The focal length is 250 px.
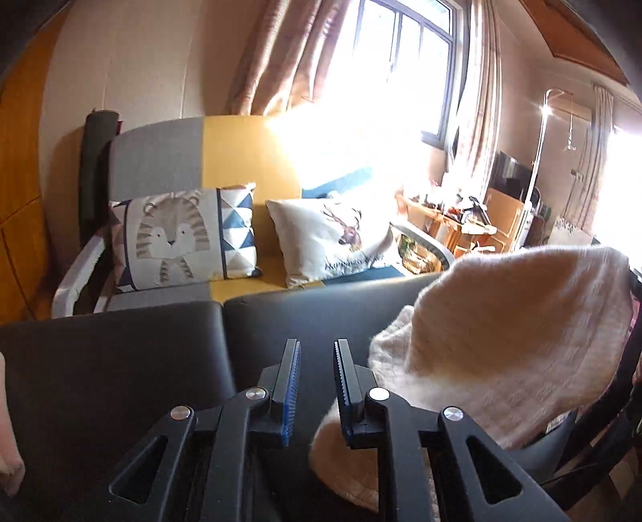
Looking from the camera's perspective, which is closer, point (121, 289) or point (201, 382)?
point (201, 382)

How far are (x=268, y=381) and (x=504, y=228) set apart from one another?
2504 mm

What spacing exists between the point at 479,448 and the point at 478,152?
1.940 m

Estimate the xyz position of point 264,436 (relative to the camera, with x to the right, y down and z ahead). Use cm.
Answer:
(-1.6, 4.7, 6.1)

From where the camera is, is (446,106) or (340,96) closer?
(340,96)

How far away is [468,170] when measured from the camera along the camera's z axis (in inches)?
54.60

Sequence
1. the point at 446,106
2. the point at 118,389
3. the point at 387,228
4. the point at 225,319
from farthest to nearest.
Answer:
the point at 446,106 → the point at 387,228 → the point at 225,319 → the point at 118,389

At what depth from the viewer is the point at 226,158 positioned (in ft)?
2.507

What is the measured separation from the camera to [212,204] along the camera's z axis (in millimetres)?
712

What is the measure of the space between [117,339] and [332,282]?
67.8 centimetres

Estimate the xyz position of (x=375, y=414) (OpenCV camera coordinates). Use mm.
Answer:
(19, 43, 68)

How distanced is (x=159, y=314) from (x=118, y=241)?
493mm

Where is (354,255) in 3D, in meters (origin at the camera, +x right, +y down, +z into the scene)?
(0.138, -0.081, 0.883)

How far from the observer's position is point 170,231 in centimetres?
66.6

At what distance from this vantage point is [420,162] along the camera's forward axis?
4.576 ft

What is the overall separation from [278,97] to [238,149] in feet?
1.049

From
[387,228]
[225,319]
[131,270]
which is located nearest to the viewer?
[225,319]

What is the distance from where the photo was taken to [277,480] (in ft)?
0.640

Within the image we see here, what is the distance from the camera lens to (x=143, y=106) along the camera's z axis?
0.676 metres

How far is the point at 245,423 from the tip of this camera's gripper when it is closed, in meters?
0.074

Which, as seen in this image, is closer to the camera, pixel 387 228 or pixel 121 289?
pixel 121 289

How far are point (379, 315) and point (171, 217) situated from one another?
0.671 metres

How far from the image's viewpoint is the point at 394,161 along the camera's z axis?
1.323 m

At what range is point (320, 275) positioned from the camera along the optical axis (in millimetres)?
834

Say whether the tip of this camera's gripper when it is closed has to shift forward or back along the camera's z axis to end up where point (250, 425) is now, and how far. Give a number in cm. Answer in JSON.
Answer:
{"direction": "back", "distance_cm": 6.8}

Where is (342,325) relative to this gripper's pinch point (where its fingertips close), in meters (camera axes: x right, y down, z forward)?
(0.045, 0.046, 0.289)

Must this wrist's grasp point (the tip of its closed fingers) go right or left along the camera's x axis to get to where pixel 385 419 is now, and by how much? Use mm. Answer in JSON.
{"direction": "right", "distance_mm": 21}
